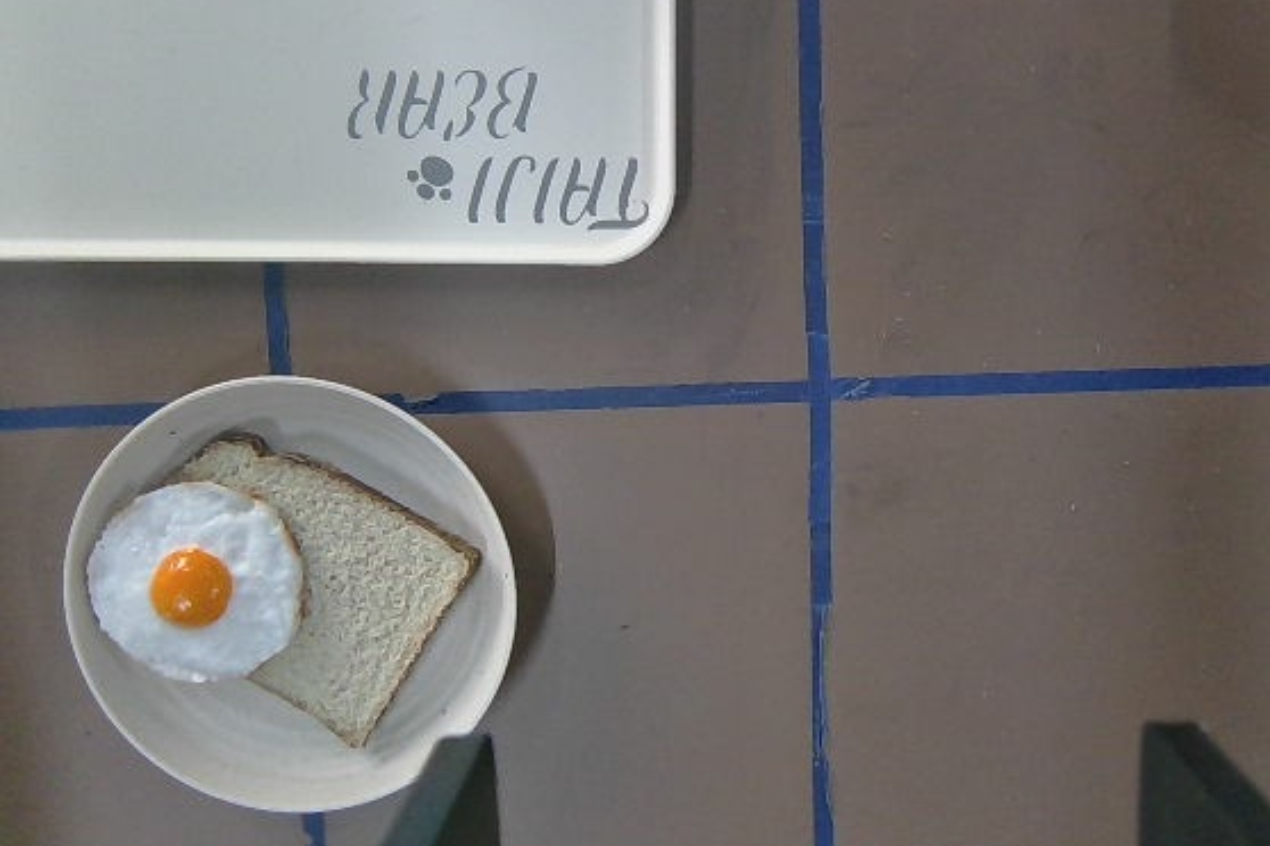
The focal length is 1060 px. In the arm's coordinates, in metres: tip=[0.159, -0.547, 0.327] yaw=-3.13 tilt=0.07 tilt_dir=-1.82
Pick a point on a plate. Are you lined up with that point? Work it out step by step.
Plate: at (228, 758)
Going straight down, the gripper lands at: (749, 463)
Gap right in the picture ≈ -0.243 m
Gap up in the picture ≈ -0.128 m
Picture right, in the arm's axes = (cos(yaw), sin(yaw)) = (cos(-3.13), sin(-3.13)) = (-1.000, -0.012)
Picture up, in the arm's axes = (-sin(yaw), cos(yaw)) = (0.012, -1.000)
Move = gap right × picture right + gap up × picture up = -0.243 × (-1.000, -0.012) + (-0.128) × (0.012, -1.000) = (0.241, 0.131) m
New position = tip + move = (0.159, -0.547) + (0.241, 0.131) = (0.400, -0.416) m
Length of the move = √(0.241² + 0.131²) = 0.274 m
Lined up (within 0.02 m)? 0.274 ≥ 0.02, so no
